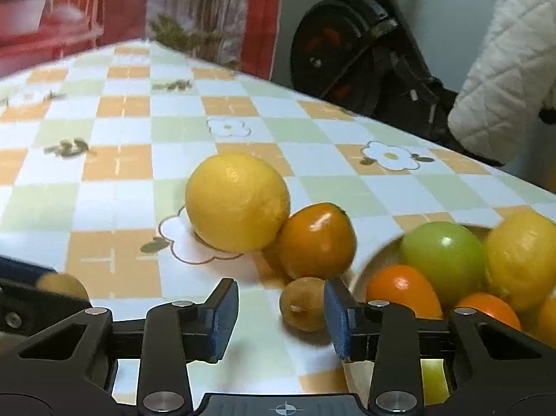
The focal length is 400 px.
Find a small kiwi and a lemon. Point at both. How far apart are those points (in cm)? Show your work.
Small kiwi: pixel (300, 302), depth ≈ 17.9 cm
Lemon: pixel (235, 194), depth ≈ 20.0 cm
Gap in the image plane ≈ 5.9 cm
Depth gap = 20.0 − 17.9 = 2.1 cm
Distance = √(gap in the image plane² + depth gap²) = √(5.9² + 2.1²) = 6.3 cm
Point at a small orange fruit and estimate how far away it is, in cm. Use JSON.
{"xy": [403, 285], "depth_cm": 17.6}
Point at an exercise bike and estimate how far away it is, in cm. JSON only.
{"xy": [356, 56], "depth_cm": 113.4}
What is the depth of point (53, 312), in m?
0.119
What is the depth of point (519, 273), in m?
0.182
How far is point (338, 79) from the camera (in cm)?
123.2
